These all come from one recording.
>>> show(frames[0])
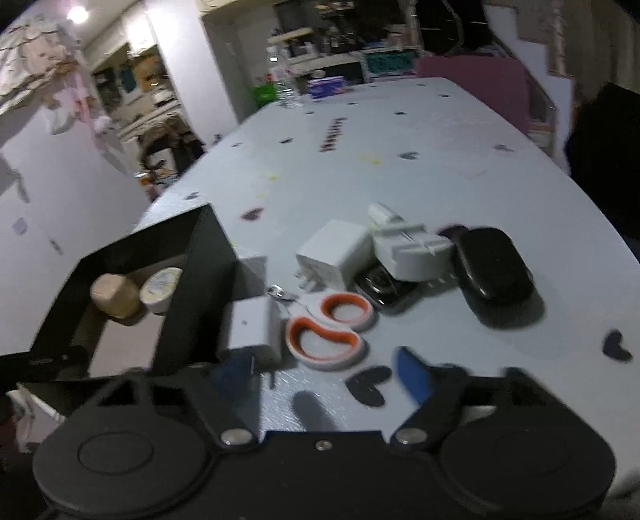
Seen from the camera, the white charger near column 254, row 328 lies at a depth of 18.7 centimetres.
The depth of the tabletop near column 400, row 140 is 43.3 centimetres.
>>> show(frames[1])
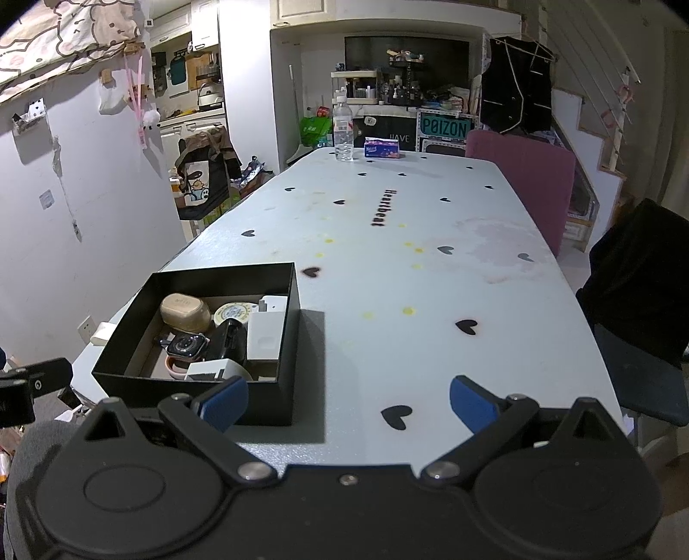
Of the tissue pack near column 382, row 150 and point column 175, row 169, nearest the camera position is the tissue pack near column 382, row 150.
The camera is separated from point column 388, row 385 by 30.6 centimetres.
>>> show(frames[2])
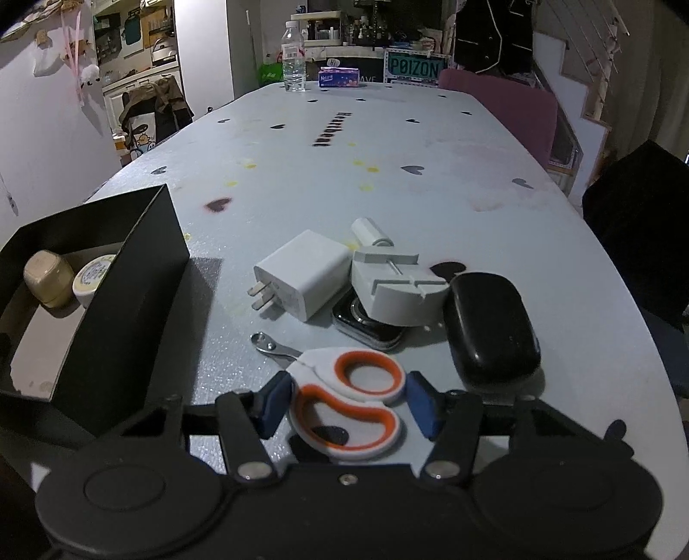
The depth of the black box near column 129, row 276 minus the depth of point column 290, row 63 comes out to -55.1 centimetres.
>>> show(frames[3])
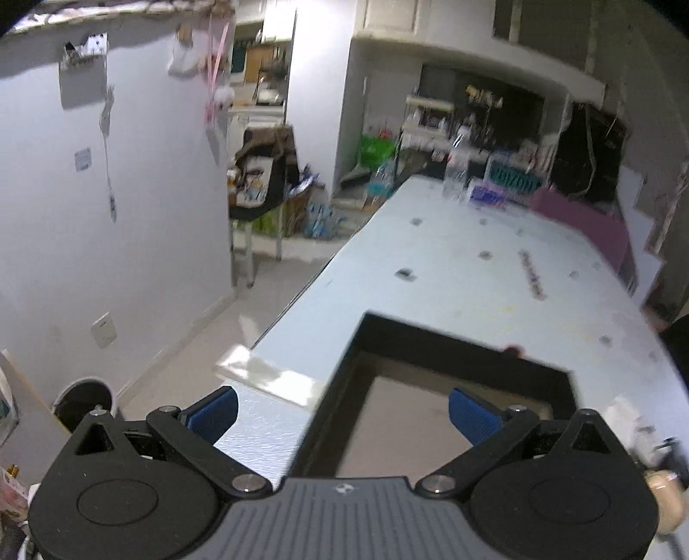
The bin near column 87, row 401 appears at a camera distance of 72.5 centimetres.
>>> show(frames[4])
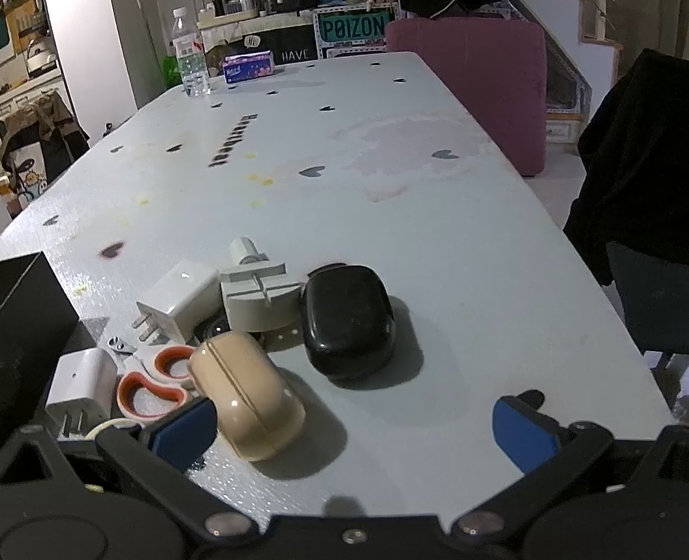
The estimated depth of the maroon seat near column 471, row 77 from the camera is 163.4 centimetres.
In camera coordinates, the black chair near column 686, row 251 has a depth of 71.9 centimetres.
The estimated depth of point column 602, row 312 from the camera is 24.9 centimetres.
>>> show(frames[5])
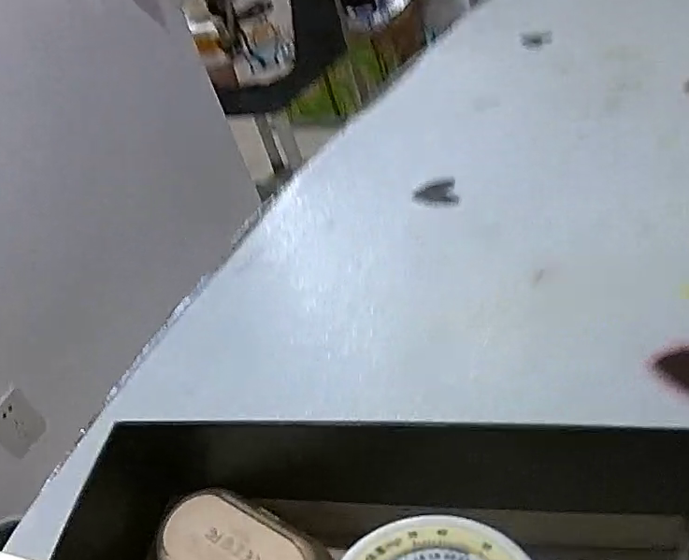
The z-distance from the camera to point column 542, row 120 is 45.6 centimetres.
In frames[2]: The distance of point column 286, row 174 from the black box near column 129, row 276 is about 24.5 centimetres.
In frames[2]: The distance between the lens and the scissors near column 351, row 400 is 14.3 centimetres.
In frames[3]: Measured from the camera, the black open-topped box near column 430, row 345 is 25.6 centimetres away.
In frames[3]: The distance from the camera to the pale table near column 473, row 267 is 52.2 centimetres.
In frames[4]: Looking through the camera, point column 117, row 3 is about 164.9 centimetres away.
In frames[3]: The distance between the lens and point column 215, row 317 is 143.3 centimetres.
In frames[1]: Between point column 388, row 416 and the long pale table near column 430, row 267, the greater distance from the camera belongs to the long pale table near column 430, row 267.
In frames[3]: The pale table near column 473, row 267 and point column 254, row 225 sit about 181.4 centimetres from each other.
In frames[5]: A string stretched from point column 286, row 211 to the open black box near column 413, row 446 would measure 27.3 centimetres.
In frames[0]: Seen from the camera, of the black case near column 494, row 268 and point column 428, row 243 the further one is point column 428, row 243.
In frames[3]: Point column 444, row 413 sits 26.7 centimetres from the camera.
